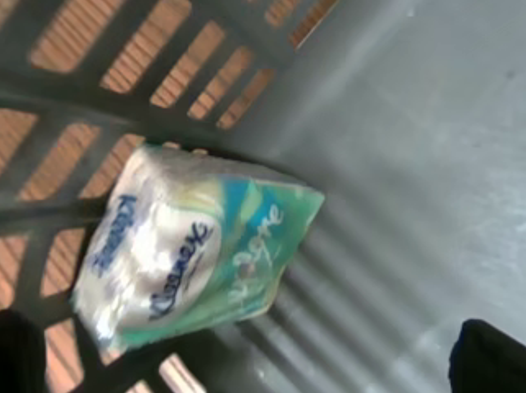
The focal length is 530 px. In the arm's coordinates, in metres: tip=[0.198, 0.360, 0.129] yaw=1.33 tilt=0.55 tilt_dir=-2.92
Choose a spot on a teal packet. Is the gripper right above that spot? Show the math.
Teal packet: at (210, 216)
Spot straight below the gripper: (316, 256)
Offset right in the picture ≈ -0.020 m
Offset up in the picture ≈ 0.019 m
Picture right, in the arm's axes = (cos(yaw), sin(yaw)) = (cos(1.33), sin(1.33)) = (0.238, 0.971)
Picture up, in the arm's axes = (-sin(yaw), cos(yaw)) = (-0.971, 0.238)
Move = offset right · picture right + offset up · picture up = -0.020 · (0.238, 0.971) + 0.019 · (-0.971, 0.238) = (-0.023, -0.015) m
Target = tip + move = (0.198, 0.360) + (-0.023, -0.015) = (0.175, 0.345) m
Length of the move = √((-0.023)² + (-0.015)²) = 0.027 m
Lined up (within 0.02 m)? 0.027 ≥ 0.02, so no
